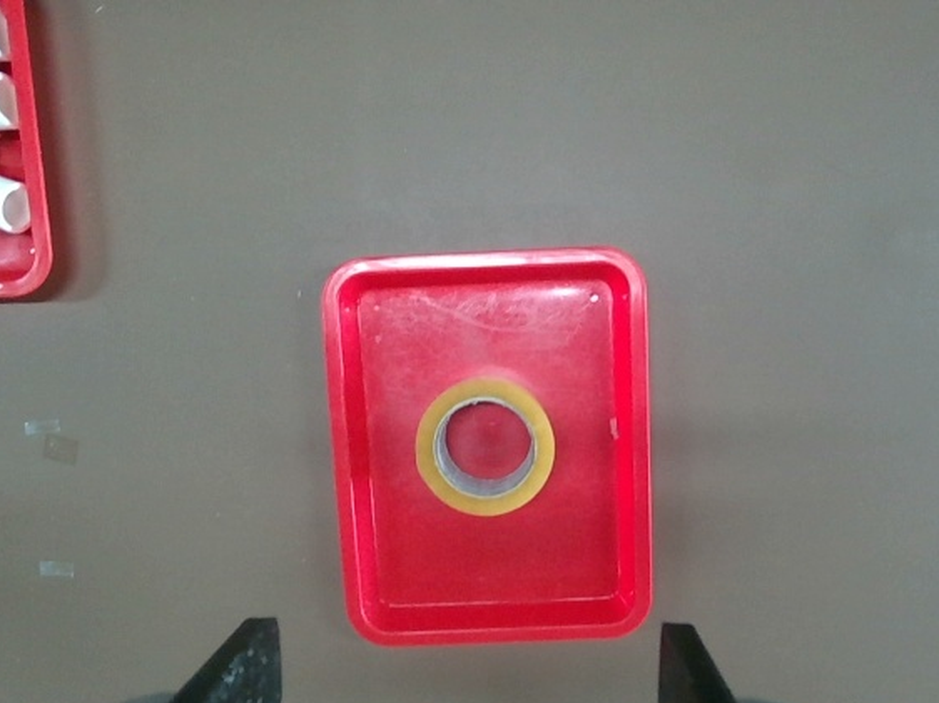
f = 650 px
1. Which would leave less of the scene visible when the robot holds it up to its camera, the red tray at <502, 341> or the tape?
[A] the tape
[B] the red tray
B
2. In a largest-first ranking, would it be wrong to place the red tray at <502, 341> ahead of the tape?
[A] yes
[B] no
B
